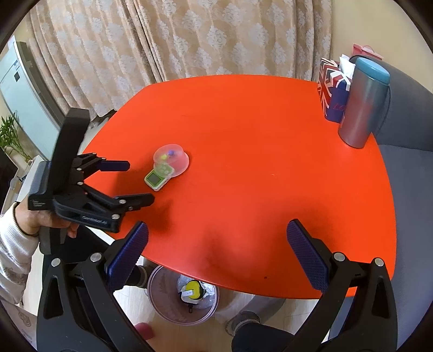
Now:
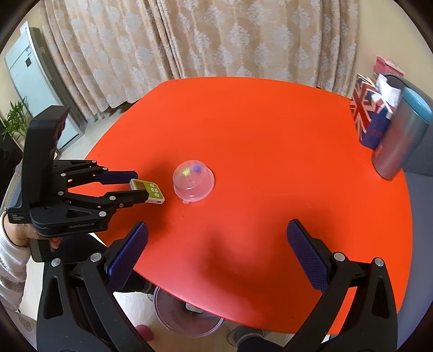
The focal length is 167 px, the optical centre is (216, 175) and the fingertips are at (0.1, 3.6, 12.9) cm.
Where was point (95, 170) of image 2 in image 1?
[97, 161]
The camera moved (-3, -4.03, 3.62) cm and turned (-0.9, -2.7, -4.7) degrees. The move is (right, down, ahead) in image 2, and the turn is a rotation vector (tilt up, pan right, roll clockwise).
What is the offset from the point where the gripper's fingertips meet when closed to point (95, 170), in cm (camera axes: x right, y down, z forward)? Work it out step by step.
Match in image 1: (97, 161)
Lens distortion: too large to triangulate
Estimated depth ≈ 17.7 cm
Right of the camera ≈ -15.9 cm
Down from the camera ≈ -0.7 cm
From the fingertips = (right, down, depth) - fingertips = (-15.9, -0.7, 17.7) - (0.1, 3.6, 12.9) = (-16.0, -4.3, 4.8) cm
Is that point where the fingertips would close? no
